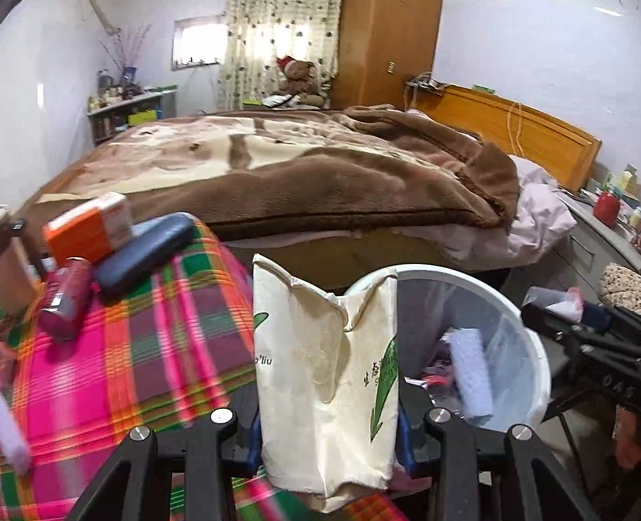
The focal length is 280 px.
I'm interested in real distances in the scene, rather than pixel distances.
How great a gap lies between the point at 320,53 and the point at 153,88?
1.491 meters

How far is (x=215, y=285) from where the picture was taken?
285mm

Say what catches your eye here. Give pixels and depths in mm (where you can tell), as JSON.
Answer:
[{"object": "brown blanket", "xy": [311, 168], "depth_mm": 627}, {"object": "crumpled cream paper bag", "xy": [326, 381], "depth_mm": 96}, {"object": "orange box", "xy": [86, 227]}, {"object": "red can", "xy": [65, 303]}, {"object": "white trash bin", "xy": [531, 334]}, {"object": "dark case", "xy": [145, 252], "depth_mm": 287}]

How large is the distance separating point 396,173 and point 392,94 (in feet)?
4.854

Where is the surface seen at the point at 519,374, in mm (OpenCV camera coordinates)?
(229, 126, 249)

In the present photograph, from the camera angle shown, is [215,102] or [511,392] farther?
[215,102]

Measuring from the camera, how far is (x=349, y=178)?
62.5 cm

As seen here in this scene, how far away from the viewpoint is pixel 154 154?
865 mm

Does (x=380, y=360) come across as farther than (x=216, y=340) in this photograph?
No

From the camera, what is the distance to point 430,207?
62.2 cm

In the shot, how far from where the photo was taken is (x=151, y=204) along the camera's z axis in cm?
54.5

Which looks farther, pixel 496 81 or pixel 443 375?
pixel 496 81

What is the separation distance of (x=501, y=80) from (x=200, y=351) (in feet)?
5.731

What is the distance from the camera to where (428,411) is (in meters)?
0.074

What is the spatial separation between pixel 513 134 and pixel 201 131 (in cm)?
147.1

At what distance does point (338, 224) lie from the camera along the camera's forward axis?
61.8cm

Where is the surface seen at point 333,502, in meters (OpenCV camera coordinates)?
(0.003, 0.076, 0.066)

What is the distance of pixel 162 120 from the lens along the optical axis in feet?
4.804
